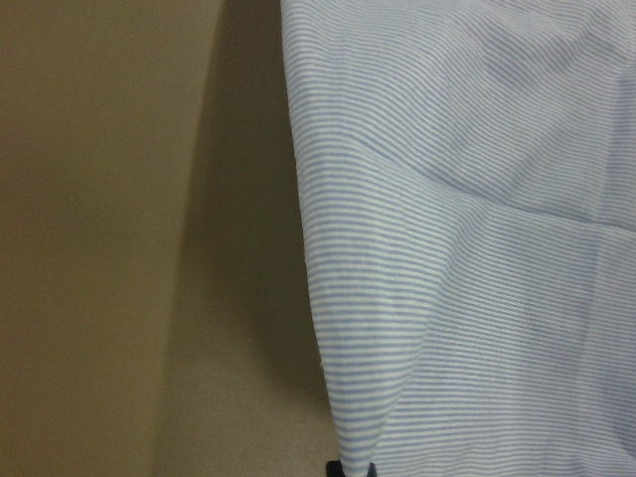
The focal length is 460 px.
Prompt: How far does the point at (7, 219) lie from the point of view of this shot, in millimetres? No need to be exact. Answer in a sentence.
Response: The point at (7, 219) sits about 179 millimetres away.

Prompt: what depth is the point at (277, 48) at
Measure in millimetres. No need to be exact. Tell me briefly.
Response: Maybe 209 millimetres.

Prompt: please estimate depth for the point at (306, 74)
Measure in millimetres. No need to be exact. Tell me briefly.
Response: 189 millimetres from the camera.

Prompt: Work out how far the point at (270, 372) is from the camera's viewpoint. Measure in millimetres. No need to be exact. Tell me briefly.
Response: About 209 millimetres.

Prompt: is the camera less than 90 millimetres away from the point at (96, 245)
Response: no

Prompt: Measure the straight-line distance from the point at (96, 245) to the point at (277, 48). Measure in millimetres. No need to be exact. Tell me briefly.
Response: About 117 millimetres, straight-line.

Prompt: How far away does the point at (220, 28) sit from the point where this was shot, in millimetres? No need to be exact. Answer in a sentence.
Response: I'd estimate 202 millimetres.

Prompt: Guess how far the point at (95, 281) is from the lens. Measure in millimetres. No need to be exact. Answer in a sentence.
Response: I'd say 188 millimetres.

